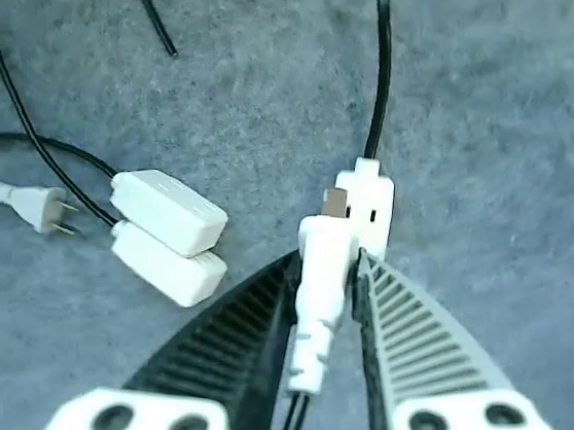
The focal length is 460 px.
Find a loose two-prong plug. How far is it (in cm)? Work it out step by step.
Position in the image: (36, 208)
Endpoints: (36, 230), (41, 186)
Span in the image = sqrt((41 - 36)**2 + (230 - 186)**2) = 44 px
Actual span ~ 2.3 cm
Depth = focal length * actual span / span in the image = 460 * 2.3 / 44 = 24.0 cm
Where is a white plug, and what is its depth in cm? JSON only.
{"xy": [320, 298], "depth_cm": 11.6}
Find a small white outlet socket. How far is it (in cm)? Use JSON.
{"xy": [372, 206], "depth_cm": 21.4}
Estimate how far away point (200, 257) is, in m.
0.22
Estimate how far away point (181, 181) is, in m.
0.24
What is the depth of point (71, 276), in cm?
24.6
